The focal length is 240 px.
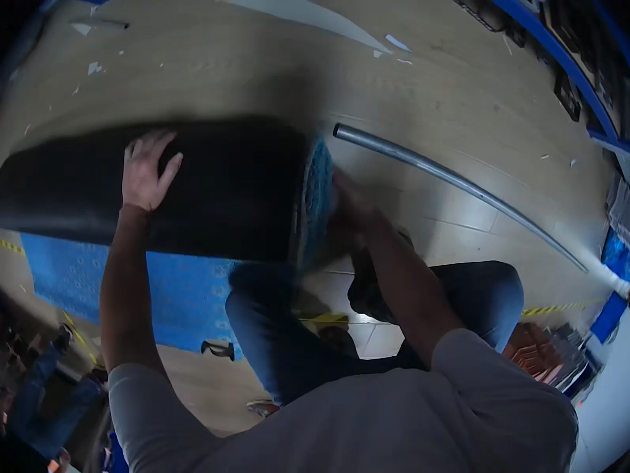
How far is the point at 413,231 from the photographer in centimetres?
62.6

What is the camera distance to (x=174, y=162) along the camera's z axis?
1.045ft

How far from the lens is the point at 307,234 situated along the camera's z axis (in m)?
0.374

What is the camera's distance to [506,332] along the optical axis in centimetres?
25.7

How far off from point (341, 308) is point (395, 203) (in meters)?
0.358

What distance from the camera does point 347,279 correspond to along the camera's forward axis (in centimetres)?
67.9

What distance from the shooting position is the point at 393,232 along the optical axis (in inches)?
15.27

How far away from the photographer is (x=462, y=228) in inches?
25.45

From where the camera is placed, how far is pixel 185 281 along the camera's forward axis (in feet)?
2.177

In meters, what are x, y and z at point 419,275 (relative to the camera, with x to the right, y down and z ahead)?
(0.163, 0.060, 0.349)

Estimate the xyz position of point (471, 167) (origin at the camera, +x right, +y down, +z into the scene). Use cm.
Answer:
(41.3, -18.8, 52.7)

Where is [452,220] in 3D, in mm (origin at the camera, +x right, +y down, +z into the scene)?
(414, -53, 647)

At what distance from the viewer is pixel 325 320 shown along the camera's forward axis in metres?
0.742

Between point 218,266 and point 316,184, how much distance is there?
423 mm
